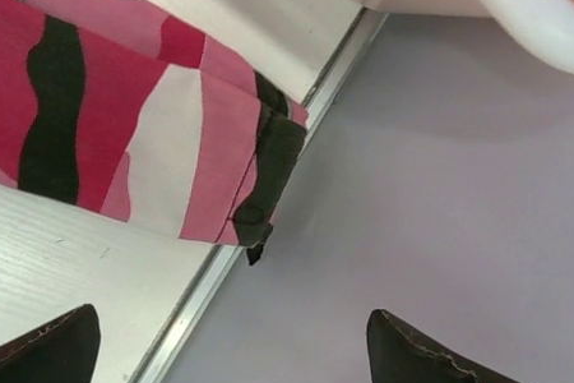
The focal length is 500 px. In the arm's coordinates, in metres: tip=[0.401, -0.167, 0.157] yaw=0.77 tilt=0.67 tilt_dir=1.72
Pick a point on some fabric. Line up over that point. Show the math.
Fabric: at (15, 69)
Spot straight below the gripper: (141, 213)
Offset right in the picture ≈ -0.049 m
Offset up in the picture ≈ 0.069 m
Picture right, in the arm's axes = (cos(yaw), sin(yaw)) = (cos(0.77), sin(0.77)) = (0.718, 0.696)
Picture up, in the arm's axes = (-sin(yaw), cos(yaw)) = (-0.696, 0.718)
Move = offset right × picture right + offset up × picture up = -0.049 × (0.718, 0.696) + 0.069 × (-0.696, 0.718) = (-0.083, 0.015) m
Target = tip + move = (0.401, -0.167) + (-0.083, 0.015) = (0.318, -0.152) m
Length of the move = √((-0.083)² + 0.015²) = 0.084 m
Already lined up (within 0.02 m)? 0.084 ≥ 0.02, so no
